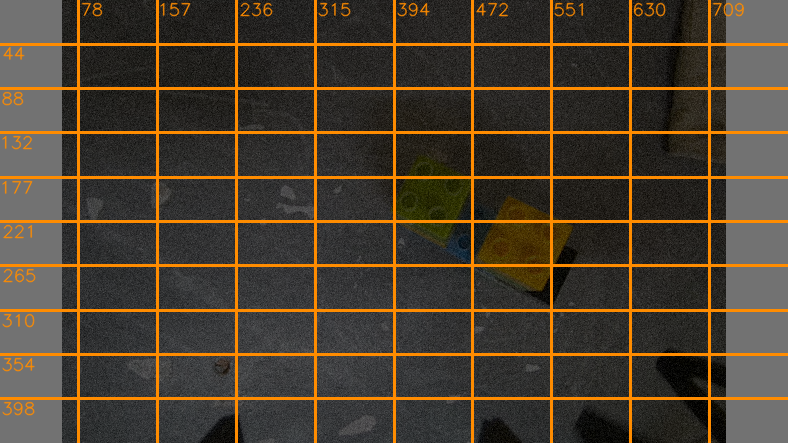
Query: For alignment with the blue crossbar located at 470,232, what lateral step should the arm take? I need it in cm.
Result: Around 5.9 centimetres to the right.
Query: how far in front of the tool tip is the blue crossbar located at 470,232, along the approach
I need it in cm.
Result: About 10.5 centimetres.
